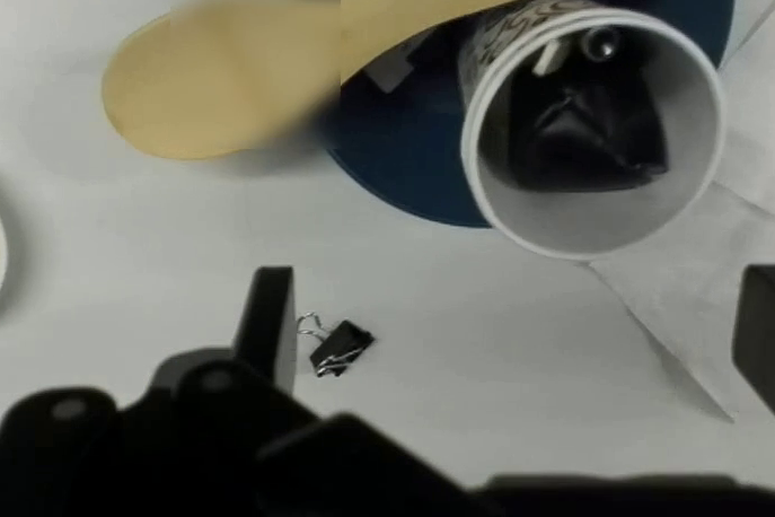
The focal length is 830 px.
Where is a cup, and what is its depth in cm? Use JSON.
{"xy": [567, 226], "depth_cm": 31.0}
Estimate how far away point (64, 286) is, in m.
0.44
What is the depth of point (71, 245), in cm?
43.2
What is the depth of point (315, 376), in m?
0.48
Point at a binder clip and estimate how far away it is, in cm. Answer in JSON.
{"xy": [346, 339], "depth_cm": 46.6}
